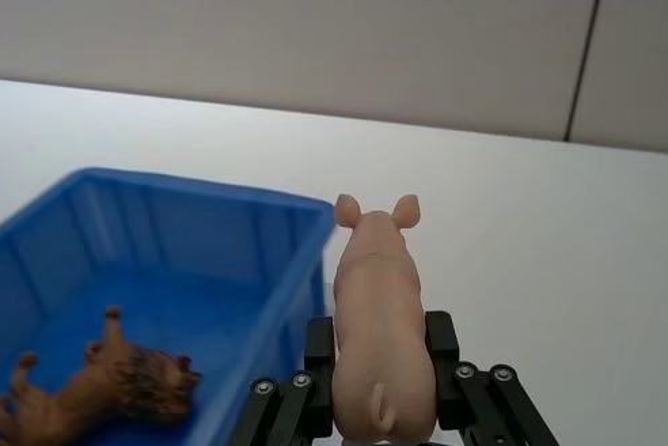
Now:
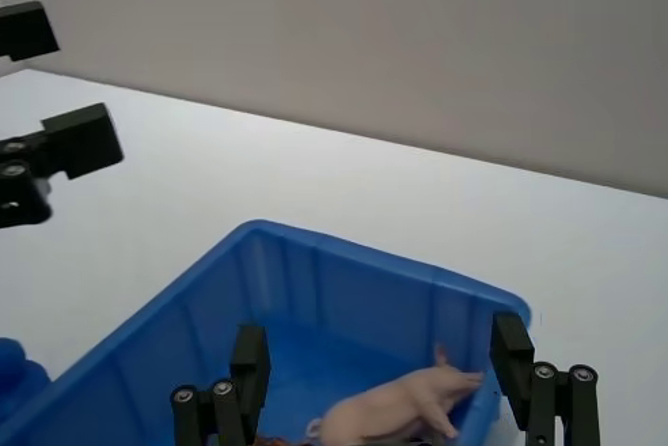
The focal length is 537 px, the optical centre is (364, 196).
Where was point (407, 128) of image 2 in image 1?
[252, 92]
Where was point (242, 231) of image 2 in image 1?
[71, 179]
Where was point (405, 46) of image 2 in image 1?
[239, 12]
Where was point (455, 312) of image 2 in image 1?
[278, 227]
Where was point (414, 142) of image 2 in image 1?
[260, 104]
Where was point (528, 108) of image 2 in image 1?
[357, 62]
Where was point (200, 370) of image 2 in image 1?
[41, 315]
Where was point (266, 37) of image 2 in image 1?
[101, 10]
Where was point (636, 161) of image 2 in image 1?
[452, 102]
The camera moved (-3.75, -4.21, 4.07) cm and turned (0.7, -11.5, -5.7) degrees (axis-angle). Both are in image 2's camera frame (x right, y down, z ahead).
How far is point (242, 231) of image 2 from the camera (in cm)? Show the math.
Same point in image 1: (71, 179)
Lens distortion: small
With the camera's turn undone = (71, 179) rotated by (-0.7, 11.5, 5.7) degrees = (201, 165)
Disparity in y = 165 - 231 = -66 px
Pixels from centre = 165 - 196 = -31 px
Depth = (focal length * move down - pixels from centre * move ahead) / disparity = (537 * (-4.21) - (-31) * 4.07) / (-66) = (-2260.77 - (-126.17)) / (-66) = -2134.6 / (-66) = 32.3 cm
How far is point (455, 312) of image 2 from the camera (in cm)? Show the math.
Same point in image 1: (278, 227)
Lens distortion: small
With the camera's turn undone = (278, 227) rotated by (-0.7, 11.5, 5.7) degrees = (383, 230)
Disparity in y = 230 - 312 = -82 px
Pixels from centre = 230 - 196 = 34 px
Depth = (focal length * move down - pixels from centre * move ahead) / disparity = (537 * (-4.21) - 34 * 4.07) / (-82) = (-2260.77 - 138.38) / (-82) = -2399.15 / (-82) = 29.3 cm
